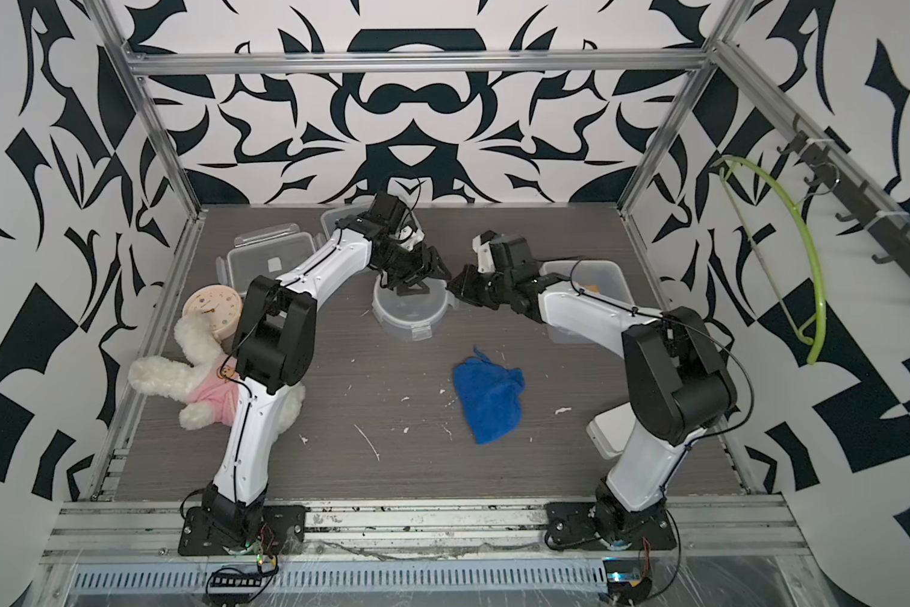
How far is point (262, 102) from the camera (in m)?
1.029
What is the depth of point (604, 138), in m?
1.113
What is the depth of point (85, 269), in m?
0.851
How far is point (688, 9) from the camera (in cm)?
88.5
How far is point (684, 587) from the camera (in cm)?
70.5
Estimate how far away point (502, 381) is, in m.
0.873
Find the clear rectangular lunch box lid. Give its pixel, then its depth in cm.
(249, 249), 113.0 cm
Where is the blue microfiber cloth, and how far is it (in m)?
(491, 392), 0.859 m
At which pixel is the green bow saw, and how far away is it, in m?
(818, 349), 0.680 m
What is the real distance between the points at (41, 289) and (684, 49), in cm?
127.5
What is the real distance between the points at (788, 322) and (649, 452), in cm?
38.3
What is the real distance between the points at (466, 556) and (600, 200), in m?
0.949
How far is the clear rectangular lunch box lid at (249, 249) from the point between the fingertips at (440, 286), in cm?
49.8
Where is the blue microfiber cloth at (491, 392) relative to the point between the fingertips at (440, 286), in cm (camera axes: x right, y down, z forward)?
8.6, 19.3, -8.2
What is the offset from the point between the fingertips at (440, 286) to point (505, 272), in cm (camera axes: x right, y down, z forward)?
8.8, -3.5, -18.4
